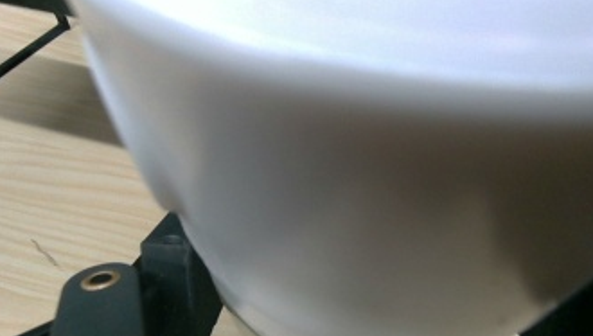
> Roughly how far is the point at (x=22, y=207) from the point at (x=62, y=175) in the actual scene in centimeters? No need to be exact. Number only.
3
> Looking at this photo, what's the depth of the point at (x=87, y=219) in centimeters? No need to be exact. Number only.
25
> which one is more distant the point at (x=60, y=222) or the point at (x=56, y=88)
point at (x=56, y=88)
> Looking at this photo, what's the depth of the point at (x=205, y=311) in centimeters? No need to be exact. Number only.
8
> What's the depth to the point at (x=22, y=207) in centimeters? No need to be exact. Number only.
25
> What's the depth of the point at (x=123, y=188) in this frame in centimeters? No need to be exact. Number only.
26
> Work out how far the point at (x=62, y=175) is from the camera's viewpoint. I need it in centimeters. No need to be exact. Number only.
27
